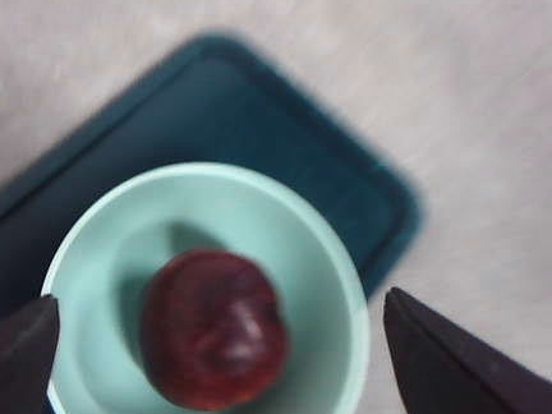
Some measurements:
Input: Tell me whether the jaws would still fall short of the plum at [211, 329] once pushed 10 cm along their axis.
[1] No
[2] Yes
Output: [1] No
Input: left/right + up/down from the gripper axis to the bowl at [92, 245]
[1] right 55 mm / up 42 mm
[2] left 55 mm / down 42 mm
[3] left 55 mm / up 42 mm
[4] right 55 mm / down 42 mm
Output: [2] left 55 mm / down 42 mm
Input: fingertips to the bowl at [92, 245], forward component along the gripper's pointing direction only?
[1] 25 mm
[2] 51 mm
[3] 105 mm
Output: [3] 105 mm
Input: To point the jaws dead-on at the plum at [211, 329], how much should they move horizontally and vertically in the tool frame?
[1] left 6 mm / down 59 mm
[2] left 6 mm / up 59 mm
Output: [1] left 6 mm / down 59 mm
